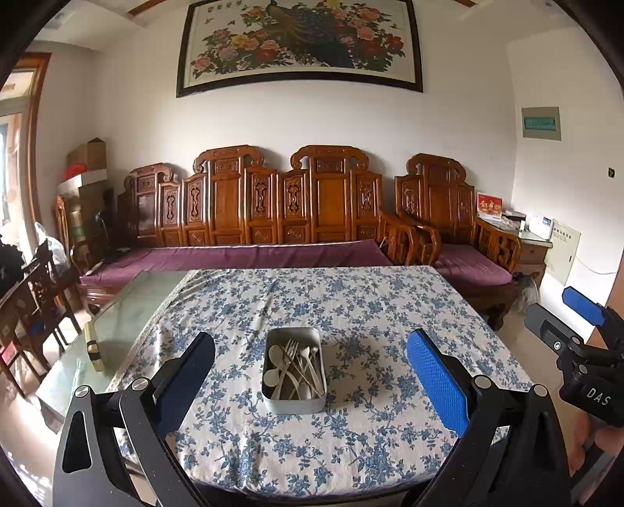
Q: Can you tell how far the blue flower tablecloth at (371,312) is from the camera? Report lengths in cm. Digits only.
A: 70.2
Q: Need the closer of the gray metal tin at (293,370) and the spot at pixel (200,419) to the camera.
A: spot at pixel (200,419)
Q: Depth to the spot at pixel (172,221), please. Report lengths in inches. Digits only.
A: 60.7
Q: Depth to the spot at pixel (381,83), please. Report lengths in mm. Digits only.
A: 1263
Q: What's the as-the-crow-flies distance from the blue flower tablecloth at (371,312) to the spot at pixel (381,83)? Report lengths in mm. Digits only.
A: 1544
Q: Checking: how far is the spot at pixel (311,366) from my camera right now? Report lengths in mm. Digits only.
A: 495
